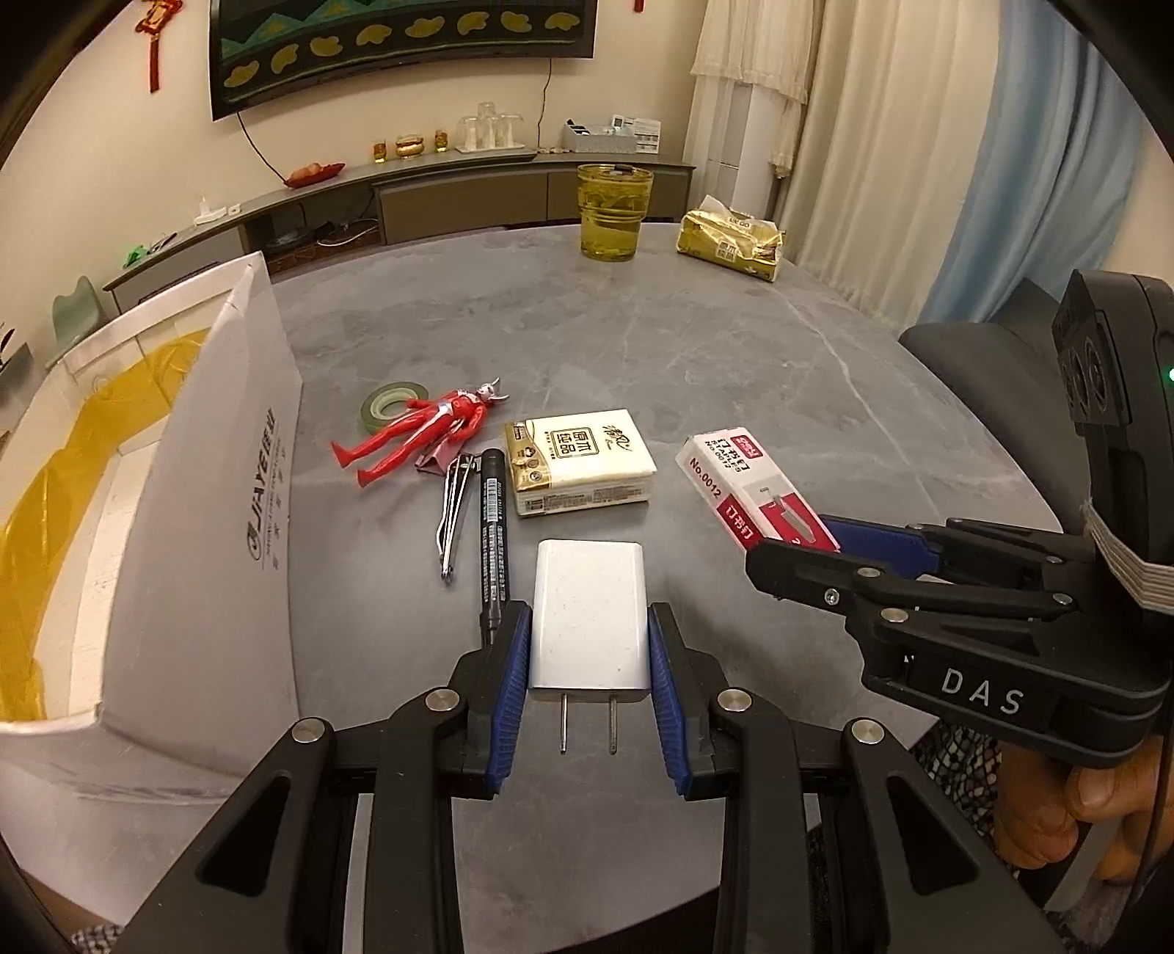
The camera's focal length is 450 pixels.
Input: From where the camera sits, is the box seen at <731, 472> closer or farther than the gold carton seen at <715, 233>?
A. farther B. closer
Output: B. closer
Input: Which direction on screen, down or up, brings the white charger block seen at <588, 641> to the box seen at <731, 472>?
A. up B. down
Output: A. up
Input: In this gripper camera view, is the white charger block seen at <588, 641> narrow enough to fit between fingers that open to 4.9cm?
A. Yes B. No
Output: A. Yes
Input: Pretend the robot grabs the gold carton seen at <715, 233> and brings it to the black marker seen at <495, 548>. Does the gripper carry it left or right in the frame?
A. right B. left
Output: B. left
Input: Picture-wise, does getting the white charger block seen at <588, 641> to the gold carton seen at <715, 233> require moving it down or up?
A. up B. down
Output: A. up
Input: The black marker seen at <495, 548> is where the box seen at <731, 472> has to end up. Which way does it move, left or right?
A. right B. left
Output: B. left
Input: In terms of distance from the camera, is the gold carton seen at <715, 233> closer or farther than the black marker seen at <495, 548>?
A. farther B. closer
Output: A. farther
